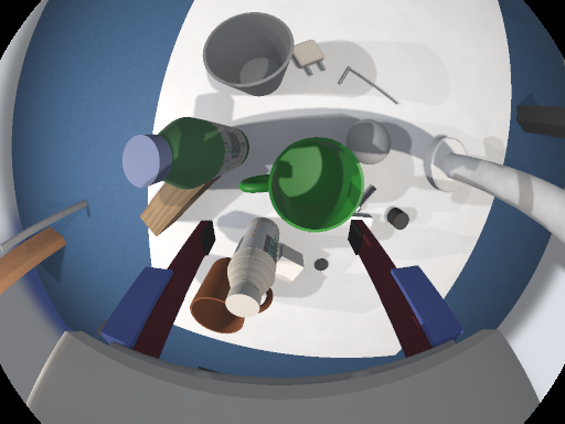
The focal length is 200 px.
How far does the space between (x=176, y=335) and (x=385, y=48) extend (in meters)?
2.263

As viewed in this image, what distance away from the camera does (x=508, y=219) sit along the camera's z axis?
984mm

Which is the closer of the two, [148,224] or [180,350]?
[148,224]

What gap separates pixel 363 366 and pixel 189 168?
2441 millimetres

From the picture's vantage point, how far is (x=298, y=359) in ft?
4.964

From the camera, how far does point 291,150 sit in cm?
25.0

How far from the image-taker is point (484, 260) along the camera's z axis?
1.125m

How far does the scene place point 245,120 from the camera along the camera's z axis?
24.2cm

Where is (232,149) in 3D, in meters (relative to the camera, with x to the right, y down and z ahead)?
(-0.047, -0.058, 0.176)

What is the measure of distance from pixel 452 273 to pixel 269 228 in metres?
0.420

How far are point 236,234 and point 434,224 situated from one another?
13.32 inches

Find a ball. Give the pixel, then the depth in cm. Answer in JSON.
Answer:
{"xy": [369, 141], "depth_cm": 19.4}

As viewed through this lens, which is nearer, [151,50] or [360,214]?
[360,214]

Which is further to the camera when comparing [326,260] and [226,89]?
[326,260]

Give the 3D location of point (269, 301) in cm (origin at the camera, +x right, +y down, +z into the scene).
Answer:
(-1.8, 12.5, 25.8)

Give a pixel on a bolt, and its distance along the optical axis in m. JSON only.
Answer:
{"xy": [365, 197], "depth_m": 0.262}

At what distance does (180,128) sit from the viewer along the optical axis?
0.374ft

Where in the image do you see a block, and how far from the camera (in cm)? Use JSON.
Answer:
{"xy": [288, 264], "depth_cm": 27.0}

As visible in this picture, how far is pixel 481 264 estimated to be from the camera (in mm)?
1140

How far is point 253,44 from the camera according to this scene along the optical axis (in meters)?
0.175

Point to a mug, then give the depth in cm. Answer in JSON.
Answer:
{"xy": [312, 184], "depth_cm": 26.4}

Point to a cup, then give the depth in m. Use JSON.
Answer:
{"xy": [249, 52], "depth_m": 0.190}

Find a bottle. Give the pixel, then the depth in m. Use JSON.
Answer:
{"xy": [253, 267], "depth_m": 0.179}
